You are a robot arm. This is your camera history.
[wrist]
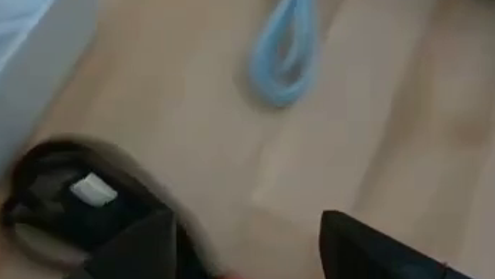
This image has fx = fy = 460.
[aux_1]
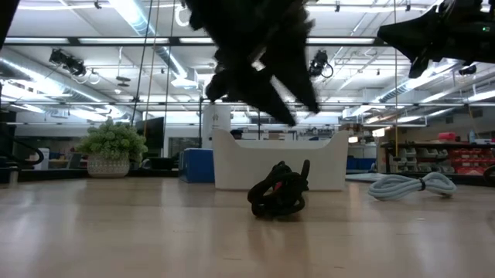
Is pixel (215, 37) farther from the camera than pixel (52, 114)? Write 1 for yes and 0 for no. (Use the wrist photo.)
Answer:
1
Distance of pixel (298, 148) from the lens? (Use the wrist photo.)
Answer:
approximately 20.8 cm
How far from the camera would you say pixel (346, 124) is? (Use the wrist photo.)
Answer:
approximately 21.8 cm
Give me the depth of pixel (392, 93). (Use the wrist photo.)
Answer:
approximately 23.0 cm
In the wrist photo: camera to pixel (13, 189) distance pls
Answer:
approximately 16.6 cm
